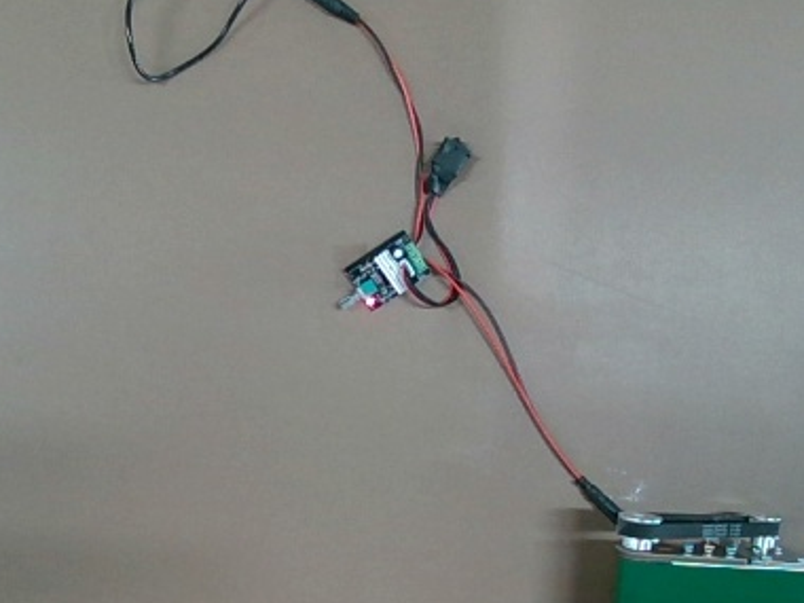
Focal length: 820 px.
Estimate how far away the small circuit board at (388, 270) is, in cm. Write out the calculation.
Actual span ≈ 6.5 cm
Opposite edges: (338, 304), (418, 251)
Span in the image = √((418 - 338)² + (304 - 251)²) = 96 px
Distance from the camera = focal length · actual span / span in the image = 820 · 6.5 / 96 = 55.5 cm
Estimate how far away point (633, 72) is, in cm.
56.2
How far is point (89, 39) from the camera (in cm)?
54.4
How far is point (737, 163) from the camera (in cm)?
57.0
